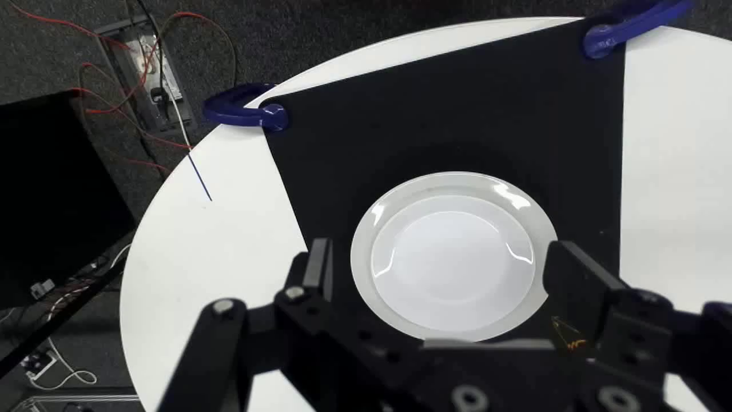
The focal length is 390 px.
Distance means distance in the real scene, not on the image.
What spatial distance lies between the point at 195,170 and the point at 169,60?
32.35 inches

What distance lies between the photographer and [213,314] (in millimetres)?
106

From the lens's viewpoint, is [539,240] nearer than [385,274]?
Yes

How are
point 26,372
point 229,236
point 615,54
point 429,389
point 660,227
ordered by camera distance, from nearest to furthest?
1. point 429,389
2. point 615,54
3. point 660,227
4. point 229,236
5. point 26,372

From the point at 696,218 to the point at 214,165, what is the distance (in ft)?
1.808

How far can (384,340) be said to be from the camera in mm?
90

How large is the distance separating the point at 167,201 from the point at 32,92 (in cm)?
113.8

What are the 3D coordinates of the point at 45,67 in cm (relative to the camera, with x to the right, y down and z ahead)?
(-96.4, -42.4, 120.1)

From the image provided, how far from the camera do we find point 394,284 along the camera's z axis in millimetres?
497

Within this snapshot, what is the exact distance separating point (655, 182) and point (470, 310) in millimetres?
247

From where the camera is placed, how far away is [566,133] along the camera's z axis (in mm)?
403

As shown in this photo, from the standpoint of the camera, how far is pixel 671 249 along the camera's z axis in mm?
448

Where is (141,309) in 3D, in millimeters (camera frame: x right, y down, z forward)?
(-342, 163, 613)

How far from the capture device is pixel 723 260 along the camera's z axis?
446 mm

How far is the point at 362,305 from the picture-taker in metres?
0.544

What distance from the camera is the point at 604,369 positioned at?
7.8cm

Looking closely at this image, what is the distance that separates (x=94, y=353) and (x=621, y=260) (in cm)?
220.6

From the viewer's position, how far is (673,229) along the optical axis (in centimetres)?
43.6

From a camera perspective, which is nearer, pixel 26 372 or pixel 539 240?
pixel 539 240

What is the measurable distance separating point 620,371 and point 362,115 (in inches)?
14.64

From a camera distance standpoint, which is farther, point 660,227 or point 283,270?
point 283,270

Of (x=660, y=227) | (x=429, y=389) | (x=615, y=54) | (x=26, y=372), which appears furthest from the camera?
(x=26, y=372)

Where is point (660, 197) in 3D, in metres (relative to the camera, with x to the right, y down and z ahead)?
(0.324, -0.009, 0.422)
